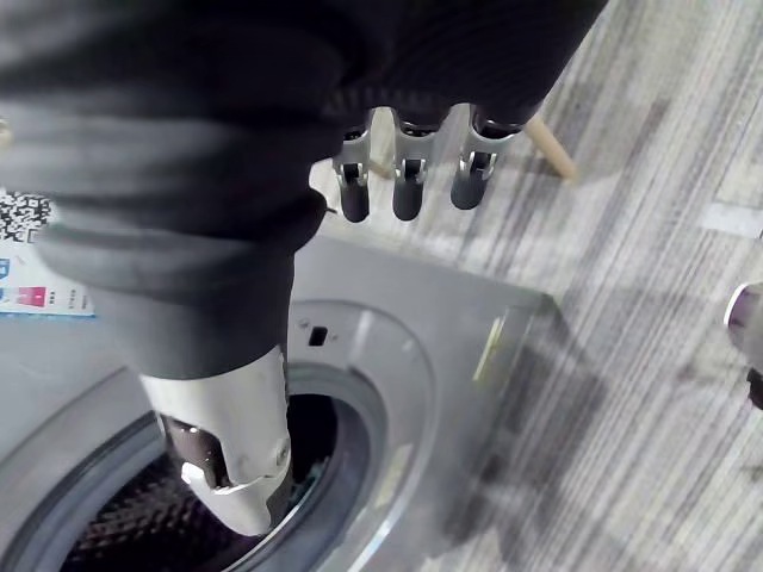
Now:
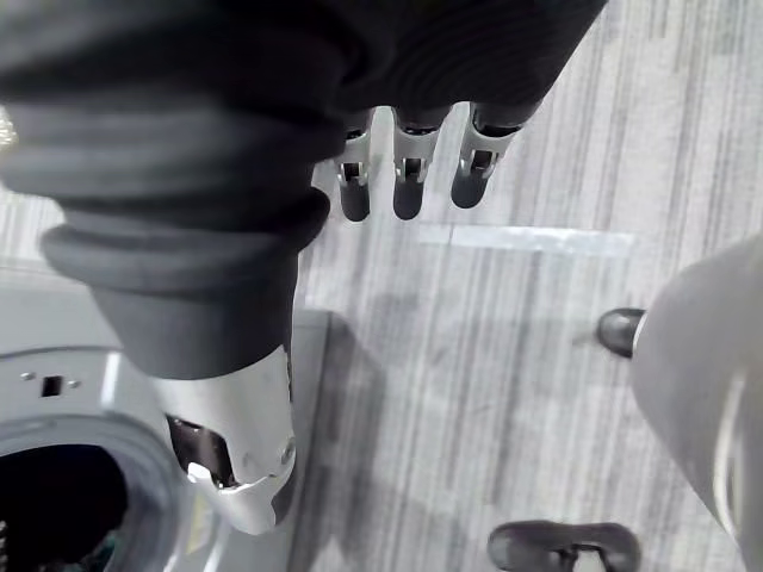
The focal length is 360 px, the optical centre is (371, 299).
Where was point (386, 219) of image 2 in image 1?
[657, 189]
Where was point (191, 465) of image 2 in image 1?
on the gripper
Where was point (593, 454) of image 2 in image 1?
out of view
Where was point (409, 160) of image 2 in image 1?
on the gripper
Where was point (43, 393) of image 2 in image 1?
[311, 342]
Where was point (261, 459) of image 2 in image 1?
on the gripper
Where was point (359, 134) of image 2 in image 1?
on the gripper
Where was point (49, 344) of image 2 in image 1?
[324, 295]
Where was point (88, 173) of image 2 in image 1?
on the gripper
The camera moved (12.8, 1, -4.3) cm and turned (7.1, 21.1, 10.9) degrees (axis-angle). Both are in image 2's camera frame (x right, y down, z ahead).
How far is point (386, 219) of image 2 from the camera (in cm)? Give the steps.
Match in image 1: (657, 189)
Lens distortion: small
Without the rotation = (657, 189) rotated by (-7.1, -21.1, -10.9) degrees = (463, 220)
Shift in x = 463 - 386 = 77 px
Pixels from centre = 463 - 371 = 92 px
Depth = (focal length × move right - pixels from centre × move ahead) / shift = (360 × 12.8 - 92 × (-4.3)) / 77 = (4608 - (-395.6)) / 77 = 5003.6 / 77 = 65.0 cm
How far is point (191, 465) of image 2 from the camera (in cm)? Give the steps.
Match in image 1: it moves with the camera, so can't triangulate
Estimated depth ≈ 6.3 cm
